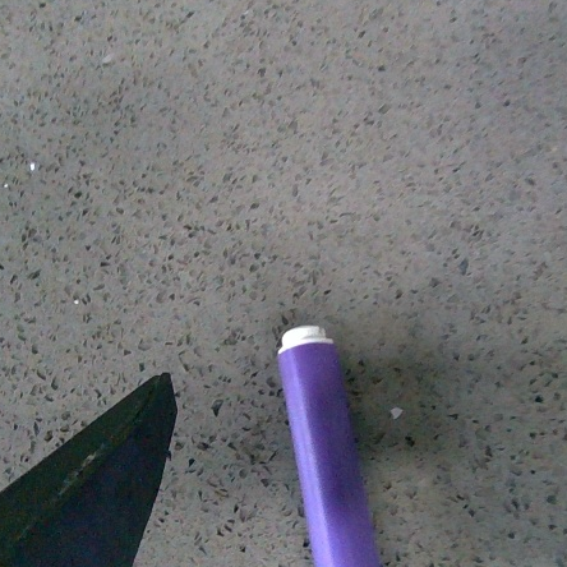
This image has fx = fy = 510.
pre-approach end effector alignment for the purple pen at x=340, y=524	0.006 metres to the left, 0.038 metres down
